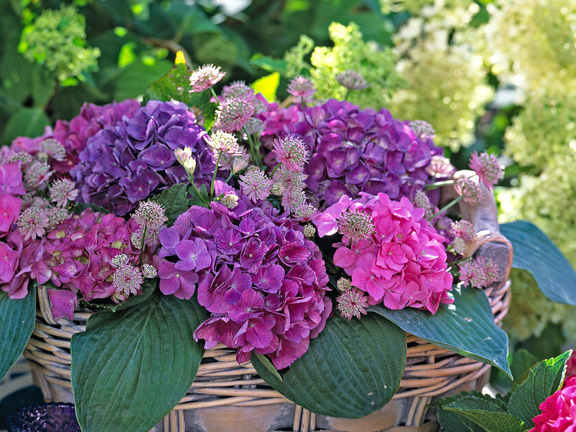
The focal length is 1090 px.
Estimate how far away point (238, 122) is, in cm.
87.6
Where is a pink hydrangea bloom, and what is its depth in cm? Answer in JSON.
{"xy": [248, 279], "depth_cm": 81.9}
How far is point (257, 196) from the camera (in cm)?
85.5
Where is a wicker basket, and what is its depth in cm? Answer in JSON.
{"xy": [272, 425], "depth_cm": 89.6}
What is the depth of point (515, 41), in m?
1.198
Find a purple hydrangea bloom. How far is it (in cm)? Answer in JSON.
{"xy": [354, 149], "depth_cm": 91.4}
